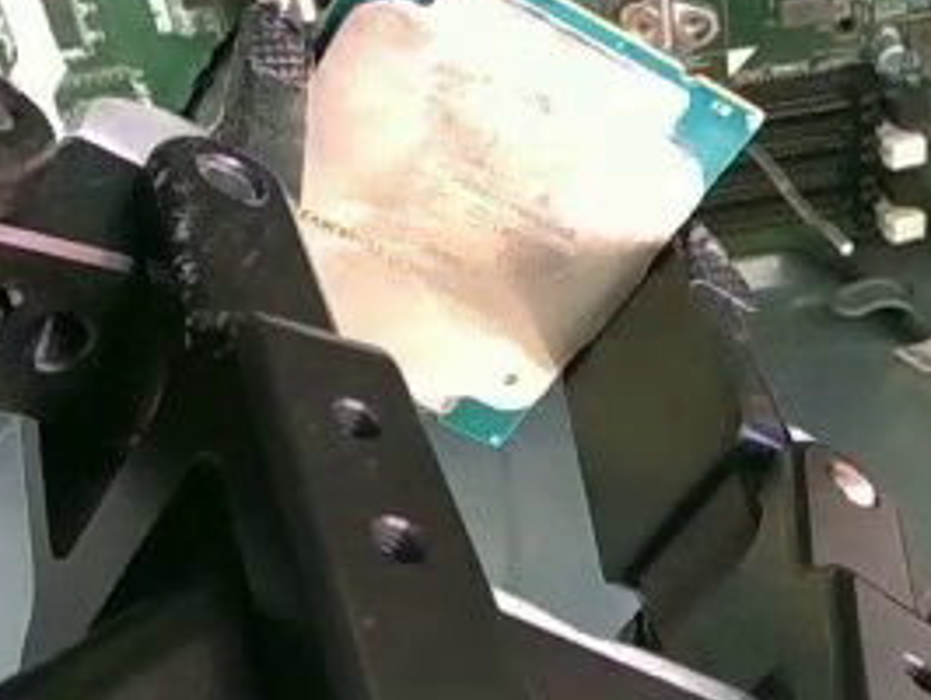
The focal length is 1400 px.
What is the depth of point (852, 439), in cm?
28.8
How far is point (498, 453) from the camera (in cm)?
29.9
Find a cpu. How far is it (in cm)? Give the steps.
Position in the image: (505, 201)
Edge pixels: (310, 97), (631, 282)
Span in pixels = sqrt((631 - 310)^2 + (282 - 97)^2) = 370 px
True span: about 4.0 cm
Distance from the camera = focal length * true span / span in pixels = 1400 * 4.0 / 370 = 15.1 cm
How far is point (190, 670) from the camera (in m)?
0.073
